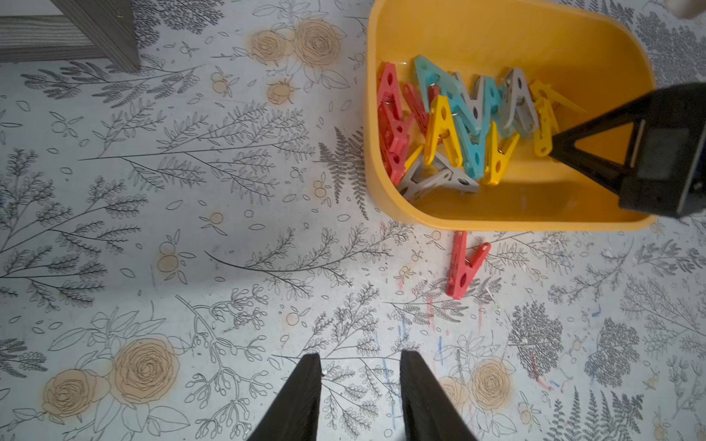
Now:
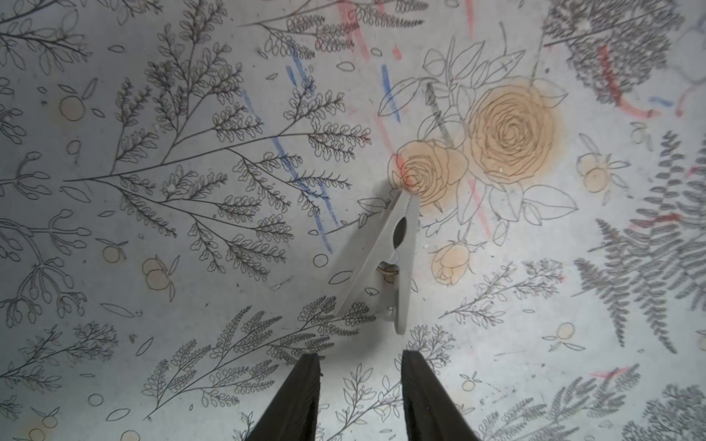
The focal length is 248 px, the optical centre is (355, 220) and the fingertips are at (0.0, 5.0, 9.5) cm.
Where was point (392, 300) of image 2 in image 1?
out of view
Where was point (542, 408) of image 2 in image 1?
out of view
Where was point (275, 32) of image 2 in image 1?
[397, 309]
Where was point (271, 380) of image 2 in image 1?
out of view
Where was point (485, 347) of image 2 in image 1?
out of view
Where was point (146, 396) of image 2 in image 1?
out of view
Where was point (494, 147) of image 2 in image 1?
[482, 388]
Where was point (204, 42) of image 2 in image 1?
[365, 304]
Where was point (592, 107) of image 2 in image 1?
[526, 379]
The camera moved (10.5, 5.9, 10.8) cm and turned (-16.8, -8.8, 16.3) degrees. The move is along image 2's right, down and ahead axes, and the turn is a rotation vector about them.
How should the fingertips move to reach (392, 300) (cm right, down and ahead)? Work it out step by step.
Same point in image 1: out of view, so can't triangulate
Depth ≈ 10.9 cm
Right of the camera ≈ 1.6 cm
Down from the camera ≈ 3.3 cm
Offset = (right, down, depth) - fingertips = (1.6, 3.3, 10.9) - (0.0, 5.0, 9.5) = (1.6, -1.7, 1.4) cm
Between the fingers? no
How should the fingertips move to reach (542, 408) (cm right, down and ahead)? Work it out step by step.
Same point in image 1: out of view, so can't triangulate
Depth ≈ 11.9 cm
Right of the camera ≈ 9.0 cm
Down from the camera ≈ 8.5 cm
Offset = (right, down, depth) - fingertips = (9.0, 8.5, 11.9) - (0.0, 5.0, 9.5) = (9.0, 3.5, 2.4) cm
Between the fingers? no
